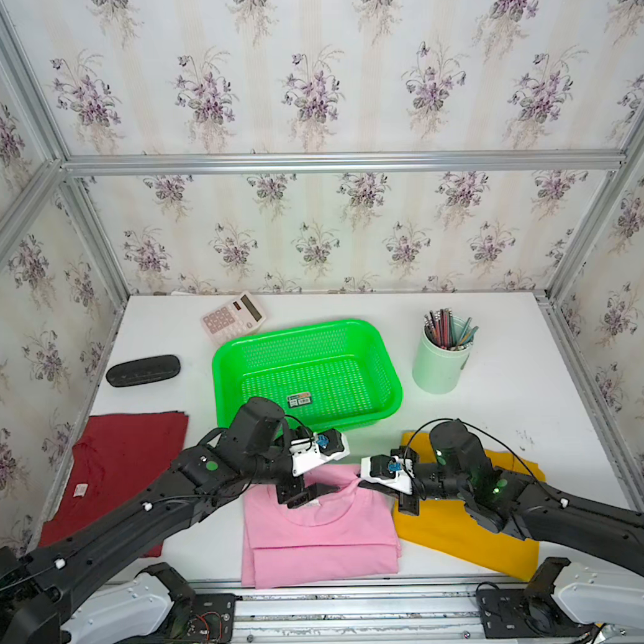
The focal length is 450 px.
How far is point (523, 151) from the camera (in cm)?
98.0
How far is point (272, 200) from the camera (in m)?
1.077
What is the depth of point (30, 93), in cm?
83.6
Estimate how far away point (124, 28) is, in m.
0.798
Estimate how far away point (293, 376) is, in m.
1.059
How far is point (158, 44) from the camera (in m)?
0.822
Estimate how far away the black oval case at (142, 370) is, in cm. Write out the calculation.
Physical size ~ 16.6 cm
Edges: (105, 377), (180, 363)
Size in pixels = sqrt((180 - 105)**2 + (377 - 363)**2) = 76 px
Distance from the camera = focal length * physical size / size in pixels = 450 * 16.6 / 76 = 98.3 cm
